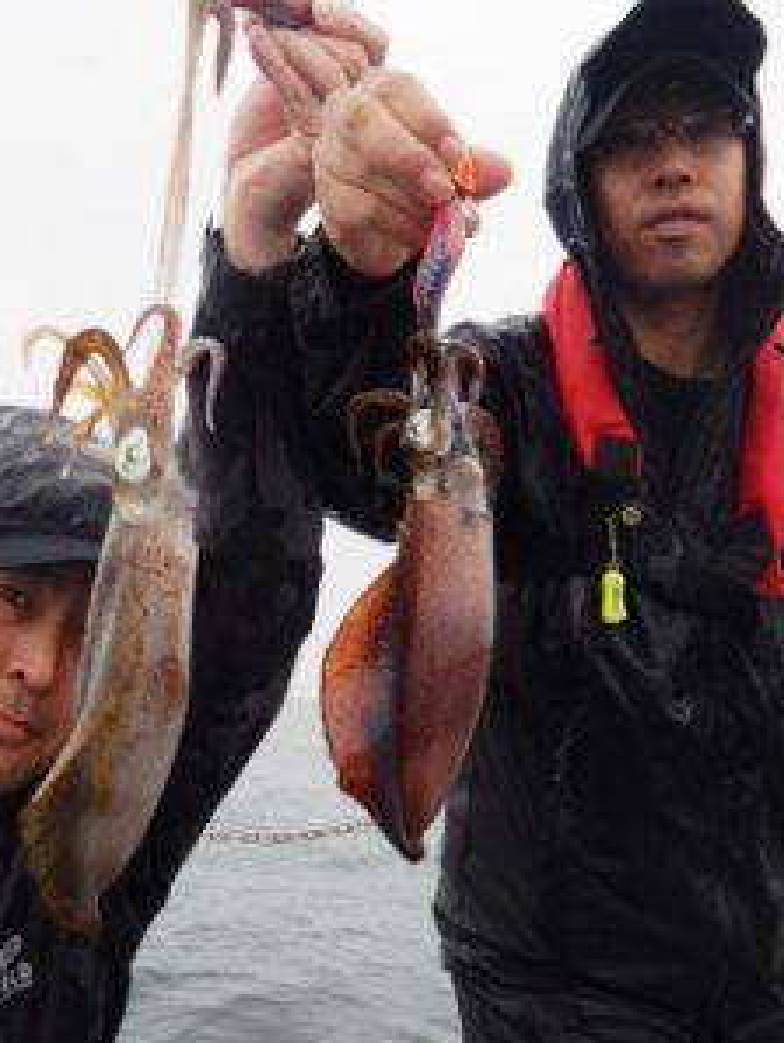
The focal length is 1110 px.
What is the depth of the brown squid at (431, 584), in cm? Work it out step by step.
Edges: (458, 345), (388, 840)
Actual size: about 24.6 cm
Size in pixels = sqrt((458 - 388)^2 + (840 - 345)^2) = 500 px
Distance = focal length * actual size / size in pixels = 1110 * 24.6 / 500 = 54.6 cm
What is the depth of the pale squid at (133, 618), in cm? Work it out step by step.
Edges: (98, 326), (86, 932)
Actual size: about 28.1 cm
Size in pixels = sqrt((98 - 86)^2 + (932 - 326)^2) = 606 px
Distance = focal length * actual size / size in pixels = 1110 * 28.1 / 606 = 51.5 cm
